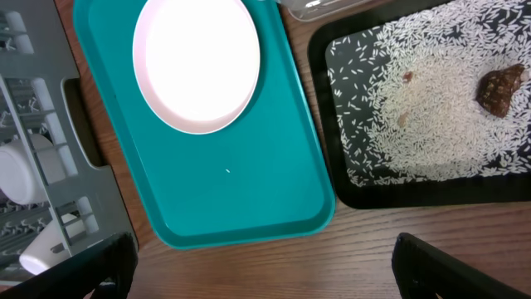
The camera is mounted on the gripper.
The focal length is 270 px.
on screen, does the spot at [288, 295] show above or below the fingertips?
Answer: Below
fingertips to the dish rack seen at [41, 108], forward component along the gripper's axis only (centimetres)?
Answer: 30.4 cm
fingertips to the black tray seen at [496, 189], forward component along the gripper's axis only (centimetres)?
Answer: 14.4 cm
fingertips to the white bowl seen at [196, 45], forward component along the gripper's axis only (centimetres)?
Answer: 29.3 cm
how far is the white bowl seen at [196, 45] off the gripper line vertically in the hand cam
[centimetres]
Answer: Up by 4.9 cm
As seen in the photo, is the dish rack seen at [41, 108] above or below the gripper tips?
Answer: Above
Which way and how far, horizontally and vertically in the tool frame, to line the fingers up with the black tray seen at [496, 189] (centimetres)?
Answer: Right by 22.1 cm, then down by 7.0 cm
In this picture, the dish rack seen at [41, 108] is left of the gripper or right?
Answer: Left
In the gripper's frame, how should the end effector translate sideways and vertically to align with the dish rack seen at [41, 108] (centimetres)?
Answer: Left by 32.5 cm, then down by 3.7 cm
